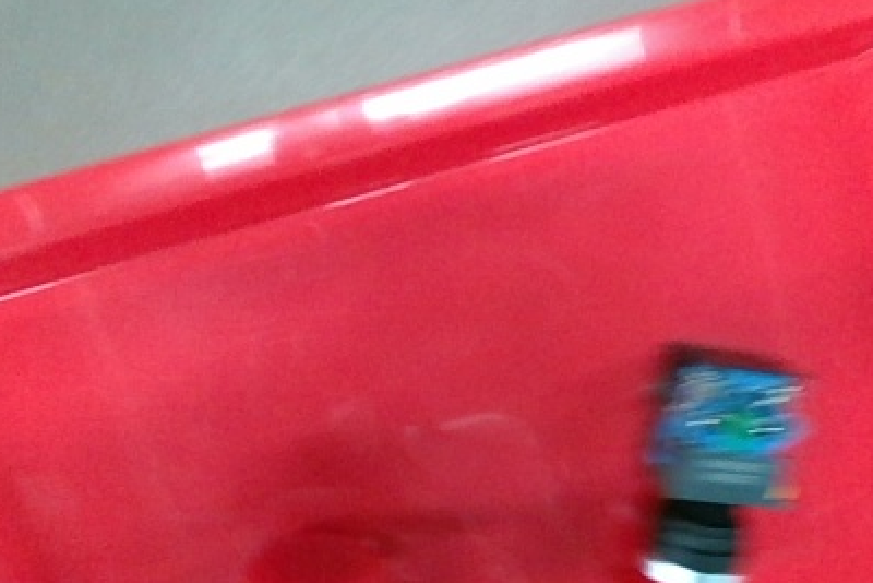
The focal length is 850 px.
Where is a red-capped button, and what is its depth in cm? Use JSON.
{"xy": [313, 579], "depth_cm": 23.1}
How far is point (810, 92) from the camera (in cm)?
23.7
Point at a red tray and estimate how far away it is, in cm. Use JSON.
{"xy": [385, 308], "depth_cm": 23.4}
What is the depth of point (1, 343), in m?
0.22
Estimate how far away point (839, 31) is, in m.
0.21
